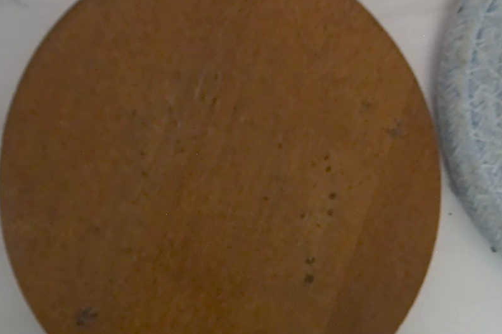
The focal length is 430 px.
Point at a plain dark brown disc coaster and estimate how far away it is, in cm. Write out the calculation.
Position in the image: (222, 166)
Endpoints: (5, 241), (433, 131)
Size in the image = √((433 - 5)² + (241 - 131)²) = 442 px
Physical size ≈ 10.4 cm
Distance = focal length × physical size / size in the image = 430 × 10.4 / 442 = 10.1 cm
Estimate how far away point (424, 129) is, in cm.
10.9
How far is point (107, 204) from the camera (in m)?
0.096
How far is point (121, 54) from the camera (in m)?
0.096
